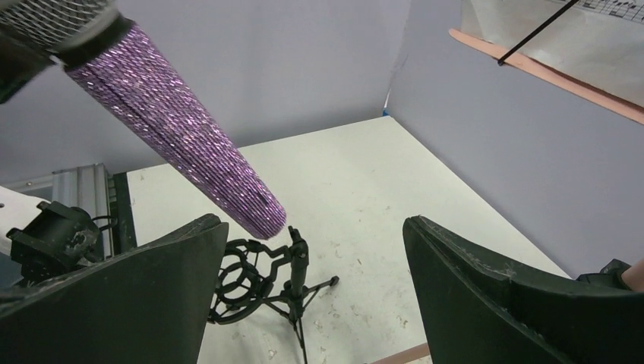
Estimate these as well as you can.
What's farther from the viewpoint: the spot at pixel [250, 349] or the black shock-mount tripod located at [262, 284]? The spot at pixel [250, 349].
What's farther from the viewpoint: the spot at pixel [371, 294] or the spot at pixel [39, 282]? The spot at pixel [371, 294].
I need the actual distance from the spot at pixel [209, 51] to the spot at pixel [345, 217], not the on-screen one. Approx. 0.428 m.
Judging from the image, how far is the black shock-mount tripod located at [262, 284] from the spot at pixel [554, 226]? Approx. 0.582 m.
